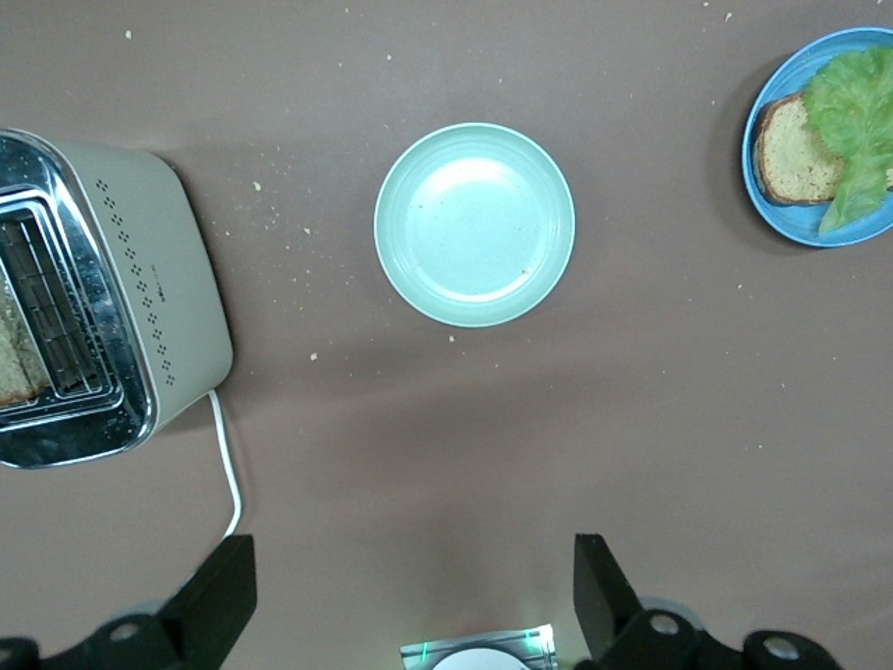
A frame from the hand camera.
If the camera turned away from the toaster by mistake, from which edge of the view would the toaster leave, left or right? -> Left
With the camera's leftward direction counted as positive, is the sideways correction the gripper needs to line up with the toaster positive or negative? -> Positive
